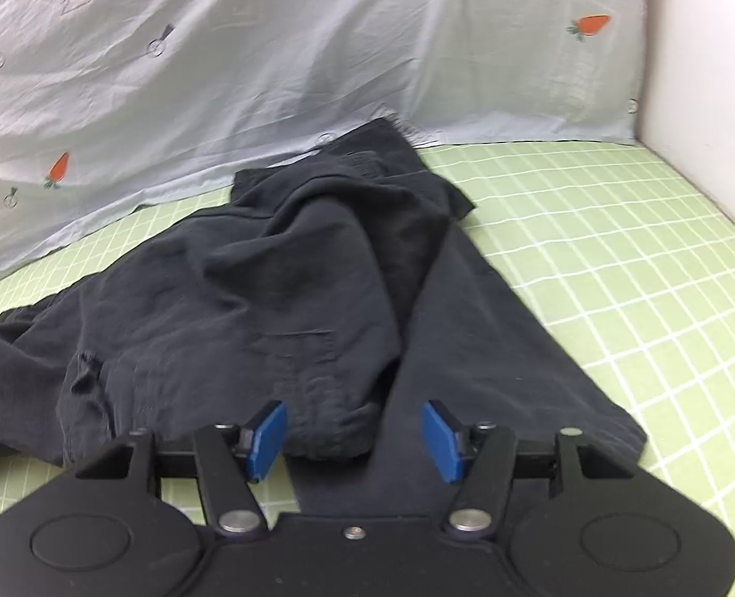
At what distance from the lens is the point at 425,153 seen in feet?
1.72

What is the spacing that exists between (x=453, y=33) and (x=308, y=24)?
19.2cm

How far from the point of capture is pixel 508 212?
409 mm

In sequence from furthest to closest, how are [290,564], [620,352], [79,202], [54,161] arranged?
[79,202]
[54,161]
[620,352]
[290,564]

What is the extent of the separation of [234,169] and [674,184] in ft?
2.16

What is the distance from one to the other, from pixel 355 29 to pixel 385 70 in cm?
7.3

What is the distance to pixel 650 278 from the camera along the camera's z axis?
317mm

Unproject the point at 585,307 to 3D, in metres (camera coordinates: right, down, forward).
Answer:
(0.193, 0.006, 0.308)

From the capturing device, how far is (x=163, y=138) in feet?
1.66

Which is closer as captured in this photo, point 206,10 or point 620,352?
point 620,352

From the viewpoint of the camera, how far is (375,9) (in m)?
0.41

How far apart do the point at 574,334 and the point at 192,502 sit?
0.32 m

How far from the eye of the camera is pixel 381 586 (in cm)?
4.1

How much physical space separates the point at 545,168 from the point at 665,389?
0.34 meters

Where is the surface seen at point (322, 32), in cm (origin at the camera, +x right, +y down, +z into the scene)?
(-5.7, -35.7, 43.4)

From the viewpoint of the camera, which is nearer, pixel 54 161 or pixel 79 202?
pixel 54 161

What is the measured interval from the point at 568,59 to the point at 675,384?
46.5 centimetres

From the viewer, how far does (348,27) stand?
42.9cm

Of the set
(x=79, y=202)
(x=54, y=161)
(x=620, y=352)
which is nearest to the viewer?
(x=620, y=352)

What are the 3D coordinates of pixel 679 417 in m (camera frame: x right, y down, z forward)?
(0.242, 0.089, 0.220)

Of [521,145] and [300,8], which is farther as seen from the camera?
[521,145]

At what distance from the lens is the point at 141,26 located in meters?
0.37

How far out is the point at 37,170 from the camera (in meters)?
0.45
